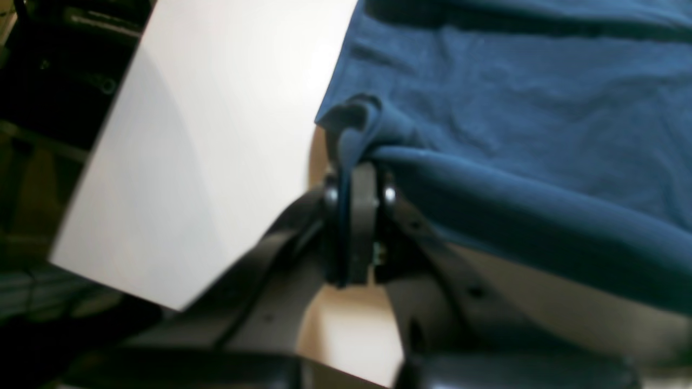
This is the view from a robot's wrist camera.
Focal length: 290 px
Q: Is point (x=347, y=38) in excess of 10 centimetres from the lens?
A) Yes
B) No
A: A
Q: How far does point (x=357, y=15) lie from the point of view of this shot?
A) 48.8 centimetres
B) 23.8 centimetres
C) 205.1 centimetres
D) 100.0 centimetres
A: B
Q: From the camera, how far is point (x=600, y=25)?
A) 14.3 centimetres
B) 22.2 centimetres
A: B
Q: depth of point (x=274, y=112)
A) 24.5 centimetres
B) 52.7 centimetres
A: A
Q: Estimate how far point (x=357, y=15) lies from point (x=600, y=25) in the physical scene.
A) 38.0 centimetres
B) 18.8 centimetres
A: B
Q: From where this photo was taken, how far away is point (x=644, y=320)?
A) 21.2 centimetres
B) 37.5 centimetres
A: A
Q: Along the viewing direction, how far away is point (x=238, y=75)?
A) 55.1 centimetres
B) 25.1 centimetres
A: B
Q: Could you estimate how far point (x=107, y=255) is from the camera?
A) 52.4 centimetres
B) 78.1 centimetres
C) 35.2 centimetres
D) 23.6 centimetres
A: D
